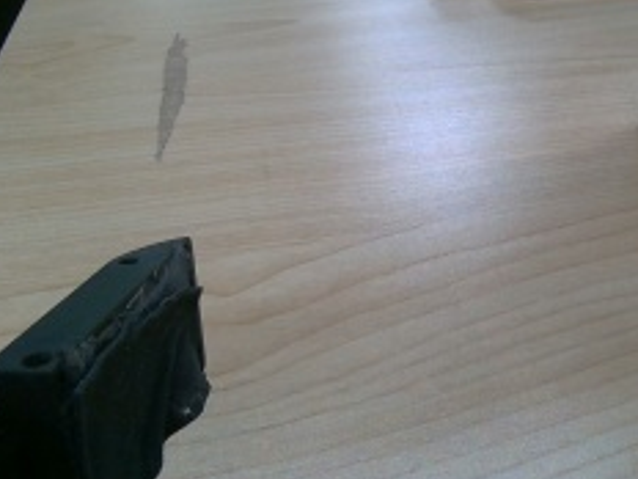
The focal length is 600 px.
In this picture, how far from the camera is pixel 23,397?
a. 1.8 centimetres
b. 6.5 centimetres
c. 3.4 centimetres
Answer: b. 6.5 centimetres
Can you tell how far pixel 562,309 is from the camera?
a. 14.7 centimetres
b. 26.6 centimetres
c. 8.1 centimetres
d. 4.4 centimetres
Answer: a. 14.7 centimetres
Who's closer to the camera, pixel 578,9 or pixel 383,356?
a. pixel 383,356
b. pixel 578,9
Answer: a. pixel 383,356
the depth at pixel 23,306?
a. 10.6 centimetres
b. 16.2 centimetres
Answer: b. 16.2 centimetres
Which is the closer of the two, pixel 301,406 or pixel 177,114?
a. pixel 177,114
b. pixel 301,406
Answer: b. pixel 301,406
